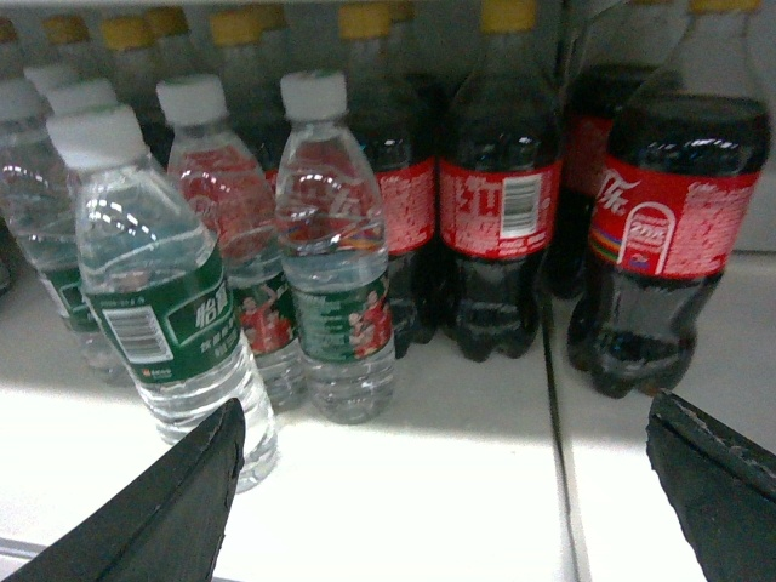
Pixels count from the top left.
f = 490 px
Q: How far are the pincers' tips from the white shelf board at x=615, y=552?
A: ~21.0cm.
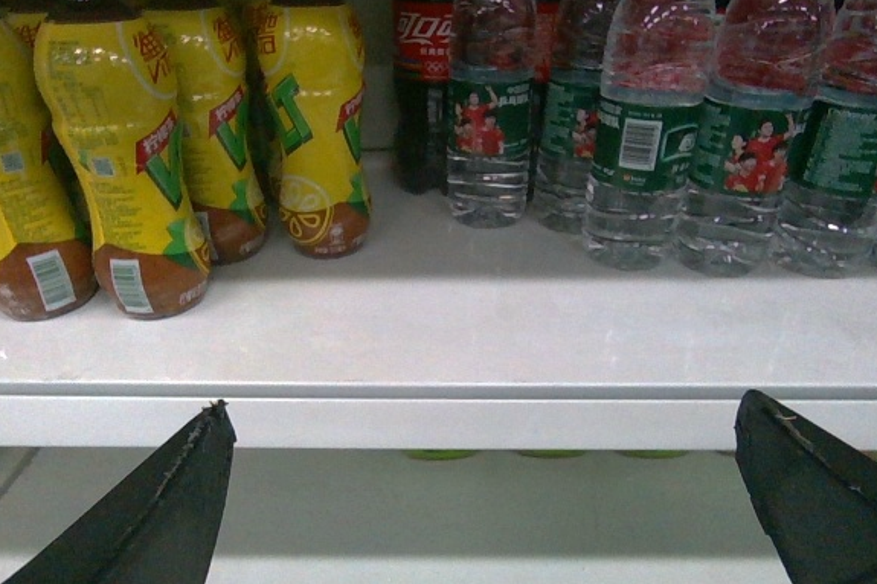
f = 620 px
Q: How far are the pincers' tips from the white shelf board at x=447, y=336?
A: ~26.8cm.
